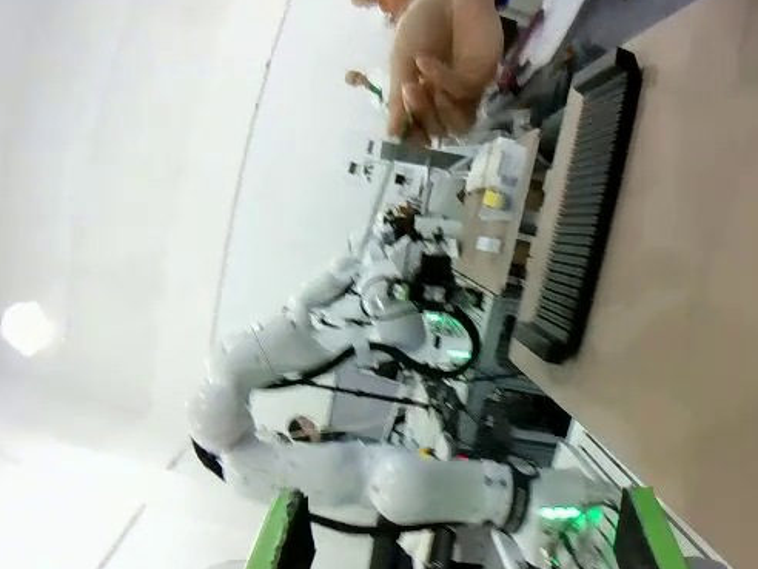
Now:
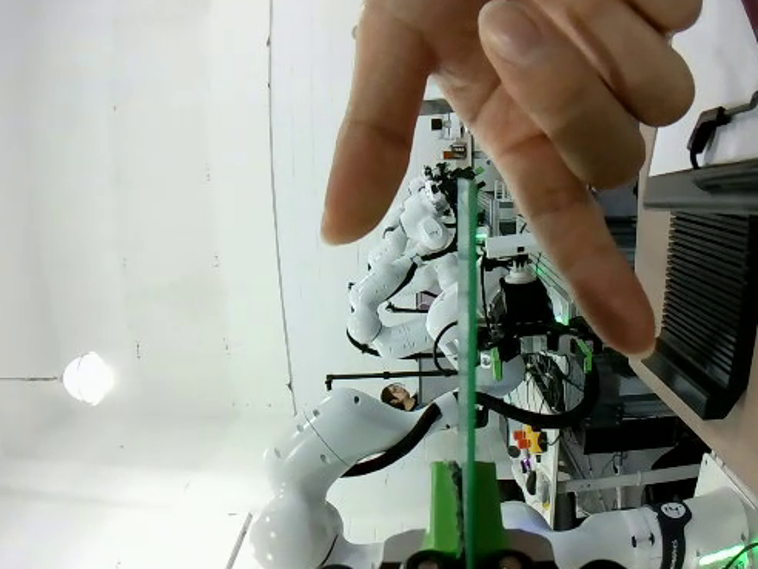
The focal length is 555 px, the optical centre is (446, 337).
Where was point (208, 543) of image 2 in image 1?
[98, 516]
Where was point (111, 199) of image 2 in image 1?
[85, 170]
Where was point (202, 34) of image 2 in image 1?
[211, 39]
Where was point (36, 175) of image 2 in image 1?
[22, 125]
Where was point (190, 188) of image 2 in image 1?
[159, 180]
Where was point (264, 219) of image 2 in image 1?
[220, 227]
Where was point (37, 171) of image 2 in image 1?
[24, 123]
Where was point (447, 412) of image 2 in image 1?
[361, 355]
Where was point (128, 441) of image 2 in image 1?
[40, 406]
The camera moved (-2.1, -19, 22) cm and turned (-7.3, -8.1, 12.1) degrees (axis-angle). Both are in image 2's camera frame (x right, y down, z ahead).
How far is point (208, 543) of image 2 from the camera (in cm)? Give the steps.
In image 1: (98, 516)
Lens distortion: too large to triangulate
Depth ≈ 352.4 cm
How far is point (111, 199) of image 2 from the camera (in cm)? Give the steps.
In image 1: (85, 170)
Lens distortion: too large to triangulate
Depth ≈ 446.2 cm
